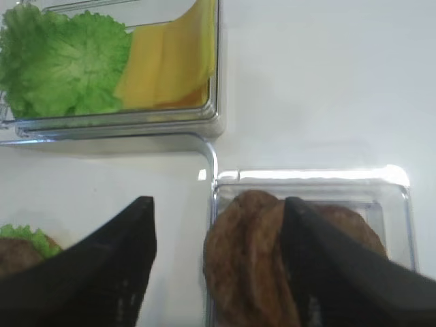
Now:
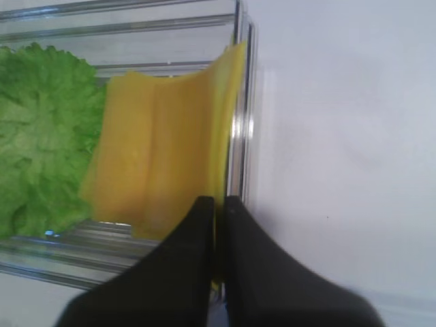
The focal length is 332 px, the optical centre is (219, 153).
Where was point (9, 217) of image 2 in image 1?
[64, 112]
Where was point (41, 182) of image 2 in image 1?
[87, 91]
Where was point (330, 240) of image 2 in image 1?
[270, 115]
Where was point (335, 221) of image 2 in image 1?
[272, 104]
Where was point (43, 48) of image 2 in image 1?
[92, 14]
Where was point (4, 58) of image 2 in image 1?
[63, 22]
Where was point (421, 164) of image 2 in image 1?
[316, 68]
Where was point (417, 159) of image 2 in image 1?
[314, 65]
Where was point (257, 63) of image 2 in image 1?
[223, 25]
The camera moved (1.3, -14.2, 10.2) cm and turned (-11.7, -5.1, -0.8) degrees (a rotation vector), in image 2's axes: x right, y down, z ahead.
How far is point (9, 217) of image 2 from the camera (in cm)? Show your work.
Match in image 1: (64, 112)
Lens distortion: small
Corrected for the turn = (64, 112) rotated by (11.7, 5.1, 0.8) degrees = (93, 41)
Shift in y = 41 − 217 = -176 px
Pixels from centre = 41 − 153 = -112 px
Depth = (focal length × move down − pixels from centre × move ahead) ÷ shift = (332 × (-14.2) − (-112) × 10.2) ÷ (-176) = (-4714.4 − (-1142.4)) ÷ (-176) = -3572 ÷ (-176) = 20.3 cm
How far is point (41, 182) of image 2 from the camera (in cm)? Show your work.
Match in image 1: (87, 91)
Lens distortion: small
Corrected for the turn = (87, 91) rotated by (11.7, 5.1, 0.8) degrees = (115, 18)
Shift in y = 18 − 182 = -164 px
Pixels from centre = 18 − 153 = -135 px
Depth = (focal length × move down − pixels from centre × move ahead) ÷ shift = (332 × (-14.2) − (-135) × 10.2) ÷ (-164) = (-4714.4 − (-1377)) ÷ (-164) = -3337.4 ÷ (-164) = 20.4 cm
